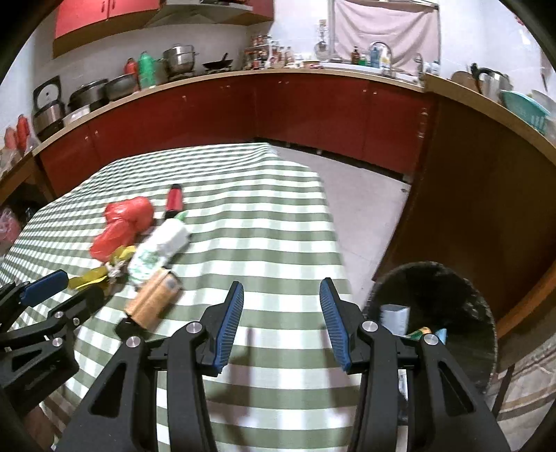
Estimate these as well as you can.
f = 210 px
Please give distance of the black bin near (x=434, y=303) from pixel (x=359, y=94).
Looks like 150.5 cm.
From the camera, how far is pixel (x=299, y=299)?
Looks like 15.5 cm.
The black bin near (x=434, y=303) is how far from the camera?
Roughly 25.6 cm from the viewpoint.
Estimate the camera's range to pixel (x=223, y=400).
Around 9.8 cm.
